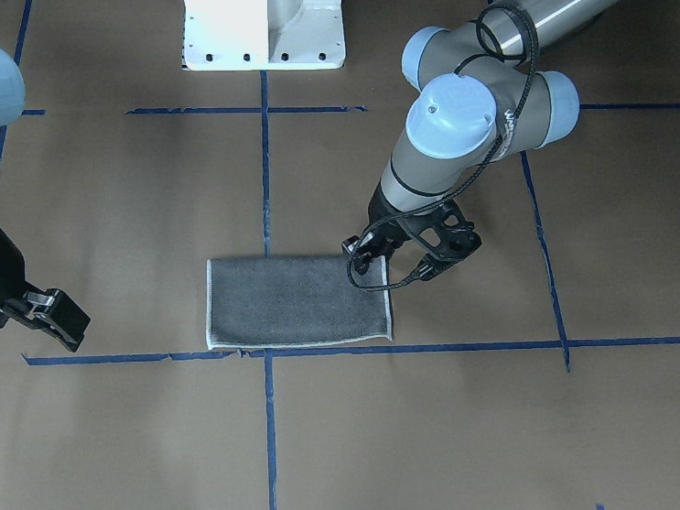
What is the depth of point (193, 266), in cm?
88.0
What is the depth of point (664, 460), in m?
0.803
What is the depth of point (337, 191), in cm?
94.0
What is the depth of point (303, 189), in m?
0.939
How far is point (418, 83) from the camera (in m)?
0.762
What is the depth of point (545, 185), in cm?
96.4
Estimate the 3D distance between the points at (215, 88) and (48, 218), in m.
0.329
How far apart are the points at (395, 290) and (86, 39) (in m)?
0.656
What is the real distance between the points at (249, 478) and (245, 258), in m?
0.289
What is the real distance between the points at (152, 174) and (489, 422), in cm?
58.7
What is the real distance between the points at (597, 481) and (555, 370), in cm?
14.5
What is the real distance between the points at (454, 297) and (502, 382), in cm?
13.2
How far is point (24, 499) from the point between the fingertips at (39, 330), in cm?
22.9
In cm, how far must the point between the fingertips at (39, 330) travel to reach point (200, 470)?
25.7
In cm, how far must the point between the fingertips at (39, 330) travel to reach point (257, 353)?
27.6
